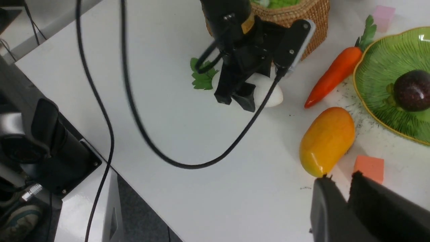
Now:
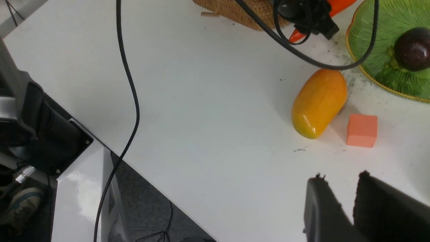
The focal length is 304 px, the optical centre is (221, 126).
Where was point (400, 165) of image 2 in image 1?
hidden
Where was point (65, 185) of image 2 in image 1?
[69, 207]
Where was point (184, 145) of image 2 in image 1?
[191, 173]
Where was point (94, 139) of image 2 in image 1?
[103, 162]
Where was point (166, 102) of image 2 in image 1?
[176, 130]
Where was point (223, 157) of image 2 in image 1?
[229, 188]
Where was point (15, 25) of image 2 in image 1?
[37, 43]
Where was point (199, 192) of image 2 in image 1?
[203, 223]
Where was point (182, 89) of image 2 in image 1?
[192, 119]
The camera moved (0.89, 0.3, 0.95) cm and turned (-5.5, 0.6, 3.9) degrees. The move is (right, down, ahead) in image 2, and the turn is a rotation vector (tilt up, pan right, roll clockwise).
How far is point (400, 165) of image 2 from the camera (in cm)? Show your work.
Same point in image 1: hidden, so can't triangulate
Estimated depth ~ 42.6 cm
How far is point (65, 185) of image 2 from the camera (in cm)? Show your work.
Same point in image 1: (69, 207)
Lens distortion: small
Corrected for the turn = (69, 207) rotated by (5.5, -0.6, -3.9) degrees = (73, 187)
Parallax in x = 73 - 65 = 8 px, too small to triangulate
Estimated depth ~ 56.0 cm
